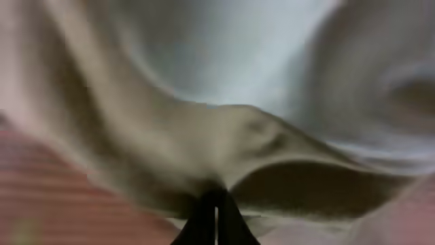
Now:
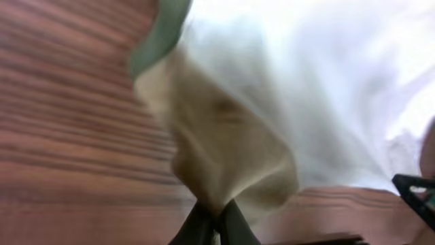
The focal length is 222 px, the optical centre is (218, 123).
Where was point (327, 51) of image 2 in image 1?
out of view
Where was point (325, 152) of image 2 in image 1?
out of view
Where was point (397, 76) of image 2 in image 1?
out of view
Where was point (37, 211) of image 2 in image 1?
out of view
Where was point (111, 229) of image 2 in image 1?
out of view
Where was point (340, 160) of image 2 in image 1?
out of view
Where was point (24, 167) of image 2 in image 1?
out of view
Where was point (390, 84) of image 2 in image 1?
out of view
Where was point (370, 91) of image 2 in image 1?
out of view
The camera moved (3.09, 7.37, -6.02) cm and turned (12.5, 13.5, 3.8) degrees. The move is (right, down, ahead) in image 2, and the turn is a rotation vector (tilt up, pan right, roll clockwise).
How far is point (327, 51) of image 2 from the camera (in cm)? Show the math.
Match in image 1: out of view, so can't triangulate
Depth ≈ 19.2 cm
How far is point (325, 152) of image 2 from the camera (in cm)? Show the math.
Match in image 1: out of view, so can't triangulate
Depth ≈ 26.3 cm
